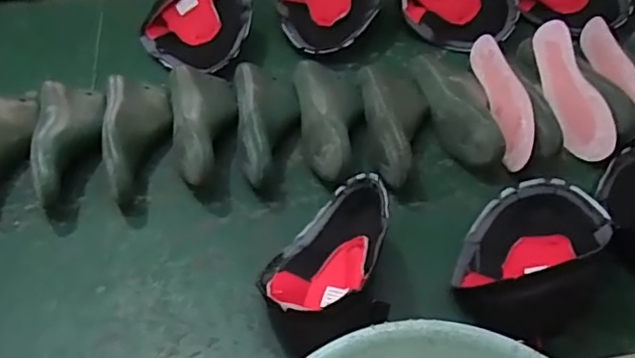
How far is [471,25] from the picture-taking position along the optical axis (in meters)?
0.955

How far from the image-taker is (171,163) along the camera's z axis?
77.8 centimetres

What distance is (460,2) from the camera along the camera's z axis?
0.968 metres

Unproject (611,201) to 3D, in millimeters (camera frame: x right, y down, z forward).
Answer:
(371, 29, 741)

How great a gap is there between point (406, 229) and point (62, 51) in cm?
65.1

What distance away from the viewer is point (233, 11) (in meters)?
0.908

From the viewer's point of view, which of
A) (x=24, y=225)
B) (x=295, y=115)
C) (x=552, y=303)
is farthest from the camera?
(x=295, y=115)

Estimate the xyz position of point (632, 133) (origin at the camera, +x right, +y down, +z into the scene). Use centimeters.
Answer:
(41.5, -6.0, 77.2)

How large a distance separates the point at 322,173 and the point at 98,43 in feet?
1.501

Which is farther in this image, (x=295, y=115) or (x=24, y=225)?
(x=295, y=115)

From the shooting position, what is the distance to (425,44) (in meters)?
0.954

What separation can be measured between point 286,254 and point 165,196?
181 millimetres

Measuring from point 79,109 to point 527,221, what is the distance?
0.611 m

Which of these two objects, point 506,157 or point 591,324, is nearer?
point 591,324

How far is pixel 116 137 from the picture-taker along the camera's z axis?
71.8 centimetres

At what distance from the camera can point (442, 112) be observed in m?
0.805

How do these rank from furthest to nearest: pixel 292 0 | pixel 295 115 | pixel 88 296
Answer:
pixel 292 0 → pixel 295 115 → pixel 88 296

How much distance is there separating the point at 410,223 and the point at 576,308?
0.215 m

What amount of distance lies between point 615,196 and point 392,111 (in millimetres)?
302

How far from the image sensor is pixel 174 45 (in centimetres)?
93.0

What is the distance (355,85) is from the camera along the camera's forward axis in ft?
2.803

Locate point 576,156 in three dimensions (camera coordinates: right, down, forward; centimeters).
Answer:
(35.3, -3.1, 79.8)
